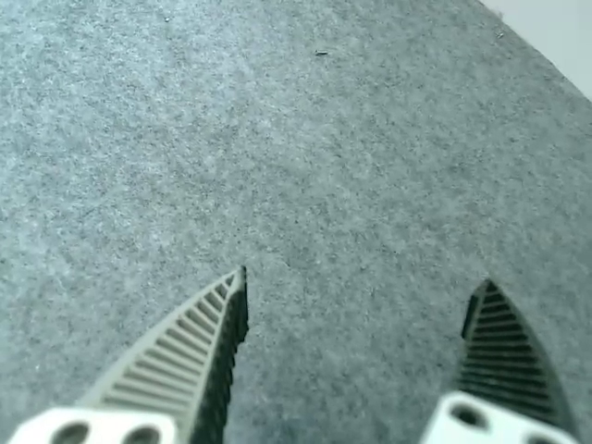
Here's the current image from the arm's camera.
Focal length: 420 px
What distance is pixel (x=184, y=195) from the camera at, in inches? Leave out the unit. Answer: 8.0
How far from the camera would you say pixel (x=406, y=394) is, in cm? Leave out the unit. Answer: 19.1
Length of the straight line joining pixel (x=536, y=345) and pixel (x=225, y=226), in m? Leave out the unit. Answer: 0.141
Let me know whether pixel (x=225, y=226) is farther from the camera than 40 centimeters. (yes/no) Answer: No
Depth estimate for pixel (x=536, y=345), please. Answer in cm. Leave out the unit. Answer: 9.1
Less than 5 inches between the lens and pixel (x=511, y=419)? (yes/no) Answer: Yes
